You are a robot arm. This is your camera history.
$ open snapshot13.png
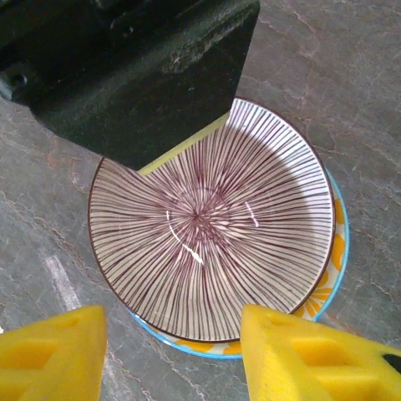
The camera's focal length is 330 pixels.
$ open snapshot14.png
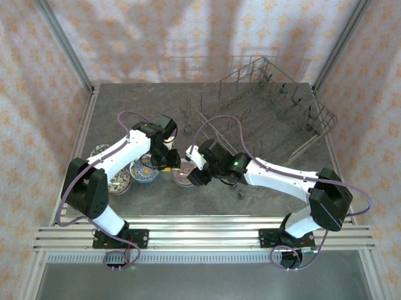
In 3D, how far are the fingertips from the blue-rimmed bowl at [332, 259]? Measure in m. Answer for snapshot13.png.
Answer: Something like 0.095 m.
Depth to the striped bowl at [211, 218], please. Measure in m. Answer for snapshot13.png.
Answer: Depth: 0.190 m.
